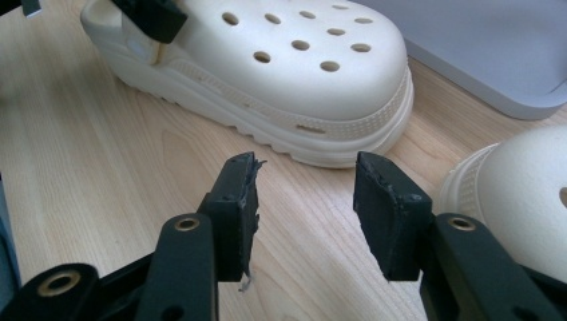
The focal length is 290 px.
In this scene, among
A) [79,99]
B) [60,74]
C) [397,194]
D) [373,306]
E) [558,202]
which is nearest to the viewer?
[397,194]

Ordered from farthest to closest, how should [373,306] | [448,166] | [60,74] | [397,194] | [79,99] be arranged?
[60,74] → [79,99] → [448,166] → [373,306] → [397,194]

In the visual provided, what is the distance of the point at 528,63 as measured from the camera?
7.46 inches

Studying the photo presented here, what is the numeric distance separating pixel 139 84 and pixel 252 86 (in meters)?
0.128

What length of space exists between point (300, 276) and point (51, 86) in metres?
0.295

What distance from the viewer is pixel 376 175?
0.086 metres

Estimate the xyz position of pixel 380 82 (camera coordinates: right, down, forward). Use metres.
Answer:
(0.048, -0.039, 0.144)

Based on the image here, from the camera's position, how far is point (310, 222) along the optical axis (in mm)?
174

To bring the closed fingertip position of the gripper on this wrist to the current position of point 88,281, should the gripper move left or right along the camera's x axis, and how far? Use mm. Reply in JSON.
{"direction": "left", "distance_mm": 46}

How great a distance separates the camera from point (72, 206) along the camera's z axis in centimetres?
20.8

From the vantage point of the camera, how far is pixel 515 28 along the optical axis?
0.679ft

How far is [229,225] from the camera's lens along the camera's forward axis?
73 millimetres

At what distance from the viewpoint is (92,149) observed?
23.1 cm

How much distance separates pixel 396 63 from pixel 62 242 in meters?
0.238

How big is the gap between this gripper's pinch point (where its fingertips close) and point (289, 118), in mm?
58

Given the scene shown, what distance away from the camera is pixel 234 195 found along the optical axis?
0.075 meters

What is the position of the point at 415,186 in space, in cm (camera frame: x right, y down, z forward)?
(3.6, 0.7, 7.8)

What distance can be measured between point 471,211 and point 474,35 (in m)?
0.154

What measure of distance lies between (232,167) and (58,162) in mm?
215

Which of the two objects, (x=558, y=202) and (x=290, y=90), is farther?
(x=290, y=90)

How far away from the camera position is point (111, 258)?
0.184 meters

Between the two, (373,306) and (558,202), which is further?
(373,306)

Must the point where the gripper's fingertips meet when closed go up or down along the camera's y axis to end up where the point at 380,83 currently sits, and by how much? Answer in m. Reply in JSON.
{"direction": "up", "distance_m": 0.044}

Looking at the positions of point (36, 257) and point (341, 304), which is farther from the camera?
point (36, 257)

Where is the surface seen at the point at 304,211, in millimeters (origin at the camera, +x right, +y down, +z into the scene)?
(13, 32, 178)

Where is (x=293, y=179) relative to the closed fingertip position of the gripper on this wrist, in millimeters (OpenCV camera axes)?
(-2, 6, 77)

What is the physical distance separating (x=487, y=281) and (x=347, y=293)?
111 mm
